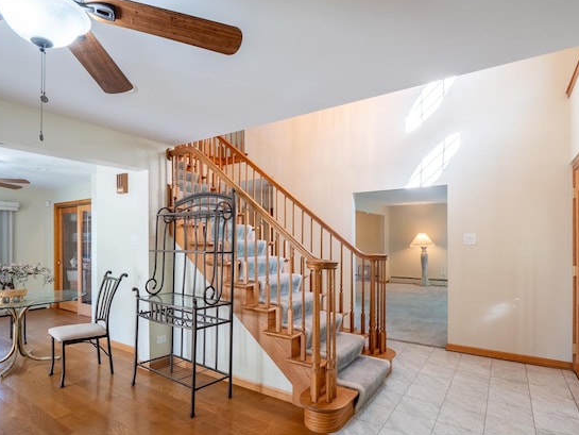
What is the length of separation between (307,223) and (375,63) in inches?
128

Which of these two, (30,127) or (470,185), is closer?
(30,127)

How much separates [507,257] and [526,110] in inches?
65.0

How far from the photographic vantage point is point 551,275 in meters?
3.69

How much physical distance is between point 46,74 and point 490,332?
4862 mm

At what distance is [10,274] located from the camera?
3282 millimetres

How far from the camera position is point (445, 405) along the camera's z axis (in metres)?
2.72

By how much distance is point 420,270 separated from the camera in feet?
32.2

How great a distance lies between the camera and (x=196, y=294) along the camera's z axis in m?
3.39

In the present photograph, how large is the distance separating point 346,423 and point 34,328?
4.99 meters

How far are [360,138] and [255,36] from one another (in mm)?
3355

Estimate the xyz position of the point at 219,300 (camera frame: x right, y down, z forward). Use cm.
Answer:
(-65, 76, 300)

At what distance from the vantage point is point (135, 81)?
7.43 feet

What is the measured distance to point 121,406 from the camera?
2580mm

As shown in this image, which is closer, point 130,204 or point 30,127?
point 30,127

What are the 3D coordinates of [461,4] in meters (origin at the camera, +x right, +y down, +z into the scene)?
(0.78, -0.96, 1.60)

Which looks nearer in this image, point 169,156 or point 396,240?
point 169,156

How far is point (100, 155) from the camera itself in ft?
10.3

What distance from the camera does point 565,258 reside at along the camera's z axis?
11.9ft

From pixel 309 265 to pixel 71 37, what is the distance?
1.85m

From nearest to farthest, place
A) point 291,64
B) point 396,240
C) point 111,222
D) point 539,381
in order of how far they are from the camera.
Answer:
point 291,64, point 539,381, point 111,222, point 396,240

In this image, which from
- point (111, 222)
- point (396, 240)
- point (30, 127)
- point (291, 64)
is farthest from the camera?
point (396, 240)

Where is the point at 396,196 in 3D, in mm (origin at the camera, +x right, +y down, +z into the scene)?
(1772, -341, 5662)
